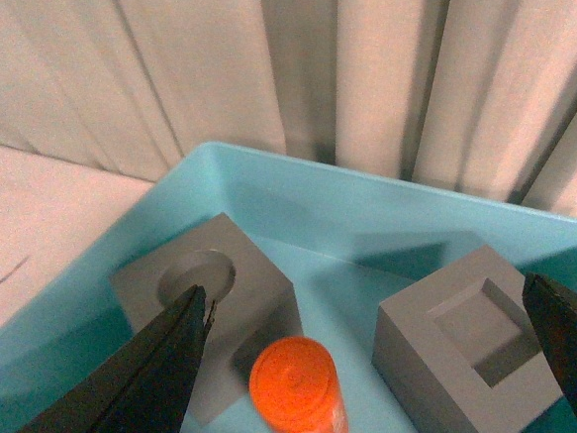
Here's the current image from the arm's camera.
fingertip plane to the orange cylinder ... 54 mm
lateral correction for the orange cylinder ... 20 mm to the left
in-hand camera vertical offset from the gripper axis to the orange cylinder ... 117 mm down
